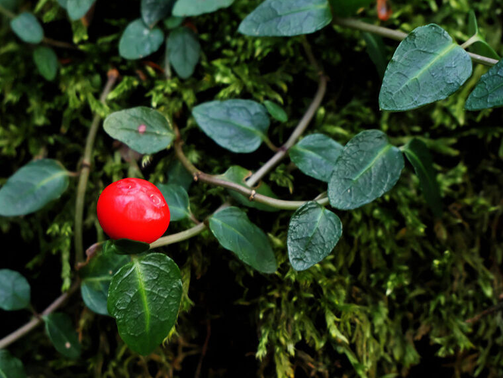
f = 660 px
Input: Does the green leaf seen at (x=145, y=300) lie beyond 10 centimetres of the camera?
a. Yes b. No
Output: b
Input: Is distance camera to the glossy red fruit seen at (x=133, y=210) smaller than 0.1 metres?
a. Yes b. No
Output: a
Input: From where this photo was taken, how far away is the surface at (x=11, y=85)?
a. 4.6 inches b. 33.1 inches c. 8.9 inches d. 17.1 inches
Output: a
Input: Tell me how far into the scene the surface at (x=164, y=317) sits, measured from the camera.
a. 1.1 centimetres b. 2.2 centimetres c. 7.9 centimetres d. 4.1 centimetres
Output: c
